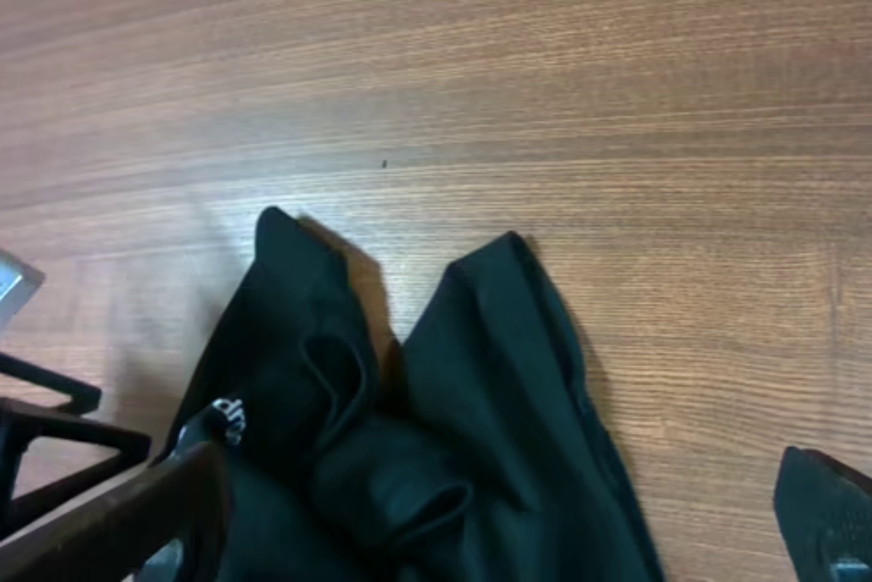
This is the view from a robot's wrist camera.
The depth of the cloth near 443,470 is 30.2cm.
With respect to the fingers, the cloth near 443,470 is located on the left.
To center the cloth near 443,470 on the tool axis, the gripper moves 3.9cm left and 15.4cm down.
